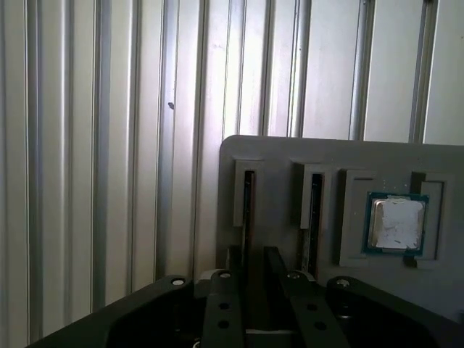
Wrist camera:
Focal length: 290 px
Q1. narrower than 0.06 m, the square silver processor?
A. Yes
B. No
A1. A

